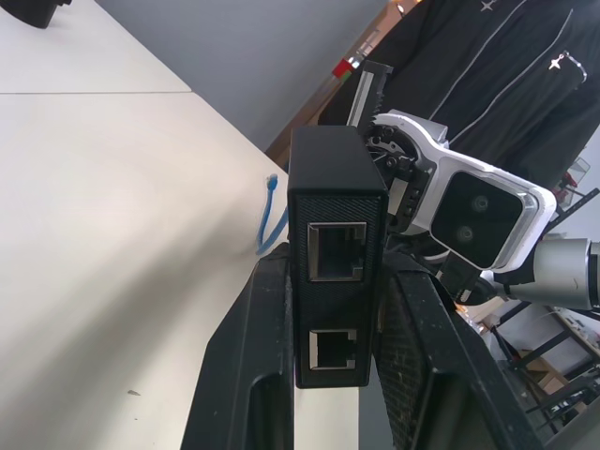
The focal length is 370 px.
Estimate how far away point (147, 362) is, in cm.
21.6
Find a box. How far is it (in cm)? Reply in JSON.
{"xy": [336, 254], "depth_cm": 8.0}
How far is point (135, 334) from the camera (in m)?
0.22
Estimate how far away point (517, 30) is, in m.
0.80
